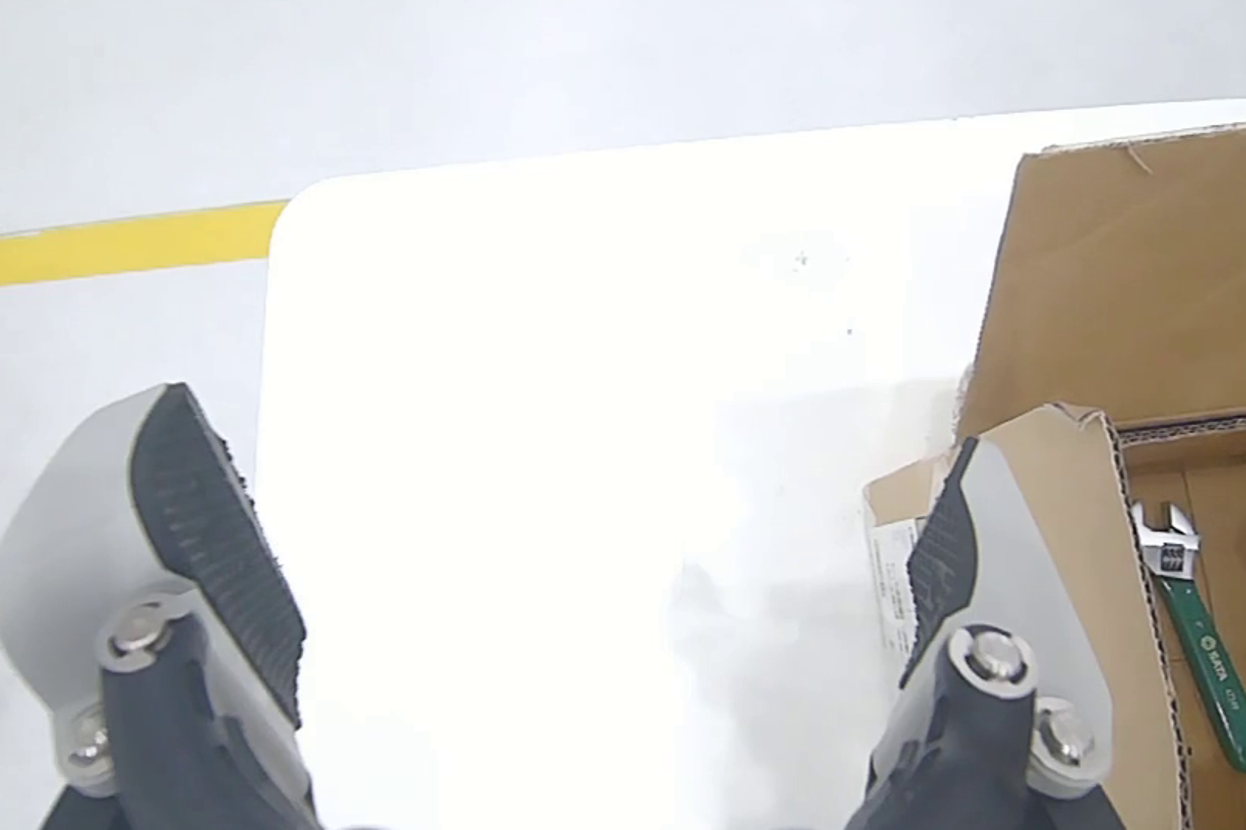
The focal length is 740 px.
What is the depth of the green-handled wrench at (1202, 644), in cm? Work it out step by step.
Physical size ≈ 13.5 cm
Edges: (1164, 530), (1245, 772)
Size in pixels = √((1245 - 1164)² + (772 - 530)²) = 255 px
Depth = focal length · physical size / size in pixels = 740 · 13.5 / 255 = 39.2 cm
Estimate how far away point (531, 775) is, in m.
0.43
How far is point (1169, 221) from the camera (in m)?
0.22
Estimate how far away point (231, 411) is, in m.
1.20
